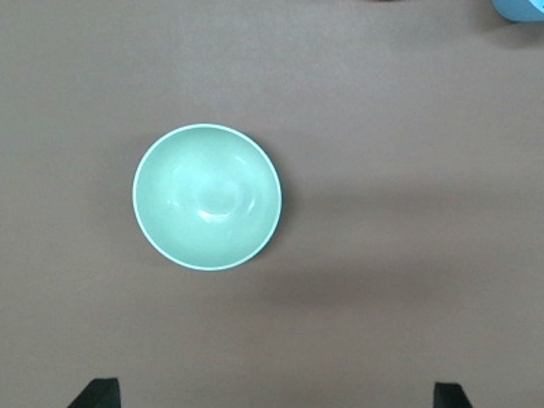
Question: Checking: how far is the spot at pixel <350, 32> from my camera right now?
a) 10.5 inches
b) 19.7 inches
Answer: b

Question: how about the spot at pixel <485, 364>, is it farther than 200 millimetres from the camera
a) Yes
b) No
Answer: a

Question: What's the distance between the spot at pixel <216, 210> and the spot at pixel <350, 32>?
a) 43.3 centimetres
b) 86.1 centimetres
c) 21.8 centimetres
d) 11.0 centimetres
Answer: c

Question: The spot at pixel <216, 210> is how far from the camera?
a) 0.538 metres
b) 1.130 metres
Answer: a

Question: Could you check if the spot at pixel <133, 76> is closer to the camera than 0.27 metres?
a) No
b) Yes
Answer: a

